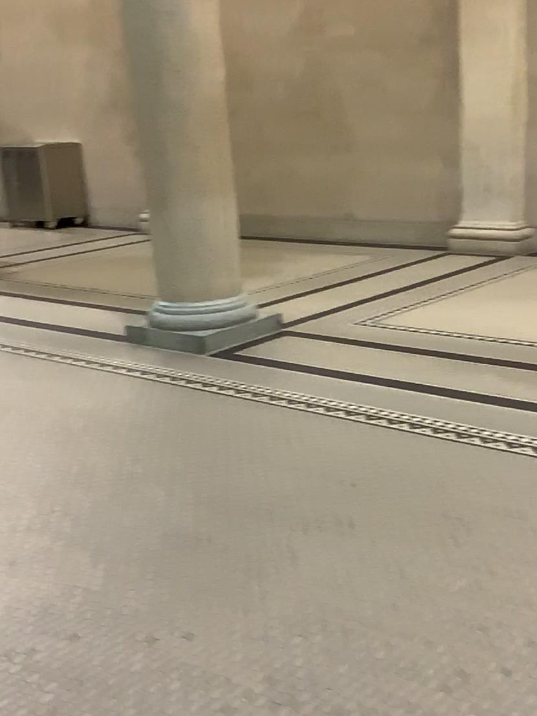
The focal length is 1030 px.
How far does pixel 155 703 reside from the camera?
263 cm

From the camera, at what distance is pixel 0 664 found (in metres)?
2.87

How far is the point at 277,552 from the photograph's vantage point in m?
3.45

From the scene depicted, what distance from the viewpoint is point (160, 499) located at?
3979mm

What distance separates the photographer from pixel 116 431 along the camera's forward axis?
4.82m

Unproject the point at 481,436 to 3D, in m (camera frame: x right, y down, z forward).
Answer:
(0.92, 0.34, 4.42)

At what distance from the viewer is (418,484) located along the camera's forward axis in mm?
3963

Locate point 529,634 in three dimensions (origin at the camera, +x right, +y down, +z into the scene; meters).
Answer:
(0.72, 0.77, 2.82)

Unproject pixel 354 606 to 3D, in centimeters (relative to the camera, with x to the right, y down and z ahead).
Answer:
(26, 74, 305)

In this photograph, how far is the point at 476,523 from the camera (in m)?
3.58

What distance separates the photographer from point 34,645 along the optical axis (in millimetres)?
2957

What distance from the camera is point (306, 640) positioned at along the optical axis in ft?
9.45
